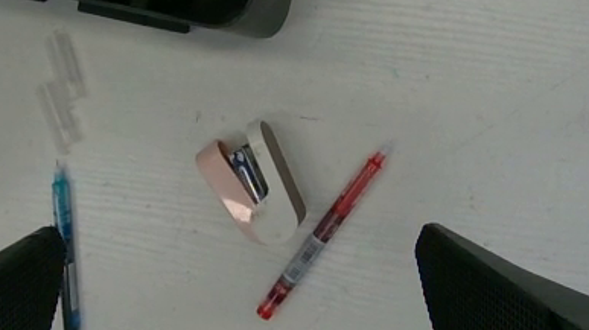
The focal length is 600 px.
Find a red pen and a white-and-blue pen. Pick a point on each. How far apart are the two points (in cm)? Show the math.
Red pen: at (297, 269), depth ≈ 33.6 cm
White-and-blue pen: at (60, 186), depth ≈ 36.8 cm
Gap across the image ≈ 15.0 cm
Depth gap = 36.8 - 33.6 = 3.2 cm
Total distance = √(gap across the image² + depth gap²) = √(15.0² + 3.2²) = 15.3 cm
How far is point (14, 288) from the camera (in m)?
0.115
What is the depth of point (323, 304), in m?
0.343
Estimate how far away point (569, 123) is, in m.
0.302
